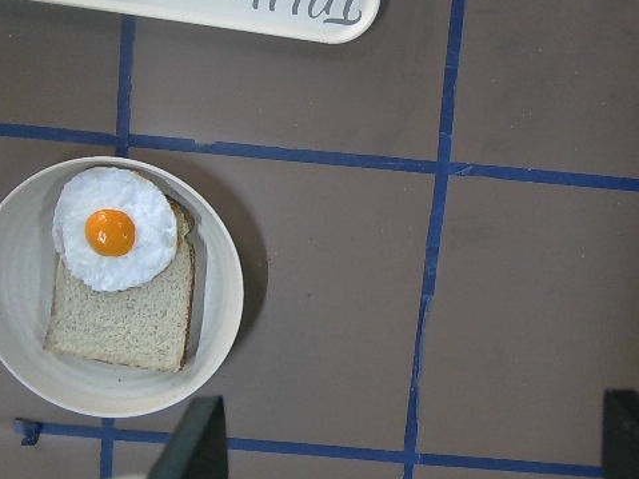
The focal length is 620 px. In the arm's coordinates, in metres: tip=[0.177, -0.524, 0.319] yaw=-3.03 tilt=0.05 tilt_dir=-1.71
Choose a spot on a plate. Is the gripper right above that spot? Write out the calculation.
Plate: at (16, 259)
Going straight down, the gripper lands at: (376, 233)
Error right in the image ≈ -0.272 m
Error up in the image ≈ -0.014 m
Image right, in the arm's axes = (cos(yaw), sin(yaw)) = (cos(-3.03), sin(-3.03)) = (-0.994, -0.111)
Image up, in the arm's axes = (-sin(yaw), cos(yaw)) = (0.111, -0.994)
Move = error right * image right + error up * image up = -0.272 * (-0.994, -0.111) + (-0.014) * (0.111, -0.994) = (0.269, 0.044) m
Target = tip + move = (0.177, -0.524) + (0.269, 0.044) = (0.446, -0.480) m
Length of the move = sqrt(0.269^2 + 0.044^2) = 0.273 m
Lined up (within 0.02 m)? 0.273 >= 0.02, so no
